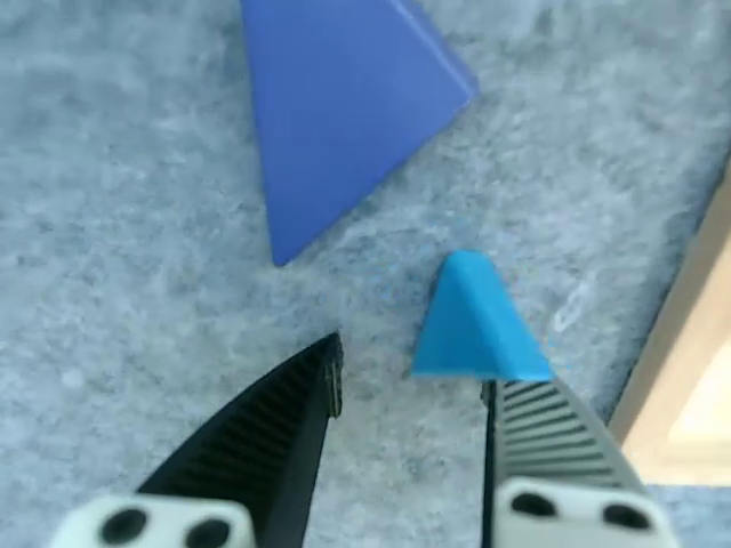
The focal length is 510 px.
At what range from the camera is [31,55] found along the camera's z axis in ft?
0.262

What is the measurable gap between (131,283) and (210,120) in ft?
0.138

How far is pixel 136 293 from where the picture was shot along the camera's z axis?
10.9 cm

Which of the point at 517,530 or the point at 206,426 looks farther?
the point at 206,426

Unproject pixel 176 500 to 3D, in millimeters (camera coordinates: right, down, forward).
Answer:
(-28, 33, 75)

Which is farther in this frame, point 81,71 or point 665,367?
point 665,367

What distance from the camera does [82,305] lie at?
4.39 inches

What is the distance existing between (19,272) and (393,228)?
3.05 inches

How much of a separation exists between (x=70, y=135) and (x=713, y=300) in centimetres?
11.7

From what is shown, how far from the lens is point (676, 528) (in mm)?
157

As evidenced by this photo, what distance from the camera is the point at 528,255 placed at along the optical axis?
99mm

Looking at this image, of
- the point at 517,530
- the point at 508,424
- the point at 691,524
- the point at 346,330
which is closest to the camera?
the point at 517,530

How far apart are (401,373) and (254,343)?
0.035 metres

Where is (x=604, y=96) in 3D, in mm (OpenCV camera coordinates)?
(37, -27, 81)

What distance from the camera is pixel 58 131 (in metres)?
0.087

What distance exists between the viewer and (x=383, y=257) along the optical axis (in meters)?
0.101

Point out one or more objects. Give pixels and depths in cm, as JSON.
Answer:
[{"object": "small light-blue triangle", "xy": [471, 321], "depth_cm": 9.2}, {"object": "darker blue triangle", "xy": [344, 103], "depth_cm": 7.4}]

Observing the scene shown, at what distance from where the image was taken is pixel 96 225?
9.9 centimetres
